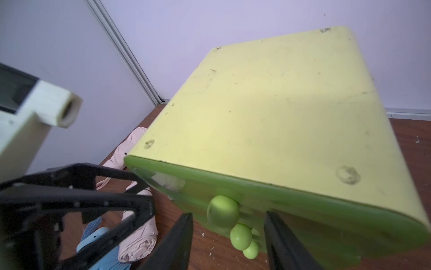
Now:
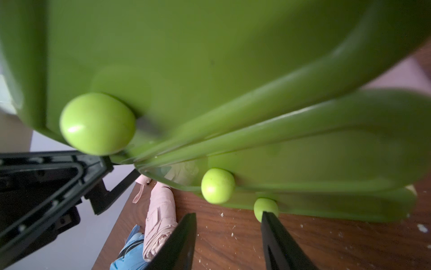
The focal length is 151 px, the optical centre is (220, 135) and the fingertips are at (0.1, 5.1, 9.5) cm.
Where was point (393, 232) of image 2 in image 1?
out of view
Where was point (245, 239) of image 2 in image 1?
[221, 261]
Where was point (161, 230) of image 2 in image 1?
[145, 236]
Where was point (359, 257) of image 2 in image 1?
out of view
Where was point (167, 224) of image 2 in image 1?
[151, 231]
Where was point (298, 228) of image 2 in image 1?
[264, 263]
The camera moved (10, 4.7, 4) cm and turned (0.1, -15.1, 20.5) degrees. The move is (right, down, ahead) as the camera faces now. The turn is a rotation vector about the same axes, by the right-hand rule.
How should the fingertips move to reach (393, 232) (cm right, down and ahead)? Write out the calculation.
In image 1: out of view, so can't triangulate
Estimated depth ≈ 11.6 cm
Right of the camera ≈ 13.4 cm
Down from the camera ≈ 7.1 cm
From the fingertips = (right, down, depth) - fingertips = (13.4, 7.1, 11.6) - (0.1, 5.1, 9.5) = (13.3, 2.0, 2.1) cm
Would closing now pinch that exact spot? no
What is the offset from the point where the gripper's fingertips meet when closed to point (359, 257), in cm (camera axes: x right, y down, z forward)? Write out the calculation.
In image 1: out of view, so can't triangulate
Estimated depth ≈ 12.1 cm
Right of the camera ≈ 11.1 cm
Down from the camera ≈ 9.2 cm
From the fingertips = (right, down, depth) - fingertips = (11.1, 9.2, 12.1) - (0.1, 5.1, 9.5) = (11.0, 4.1, 2.6) cm
Would closing now pinch that exact spot? no
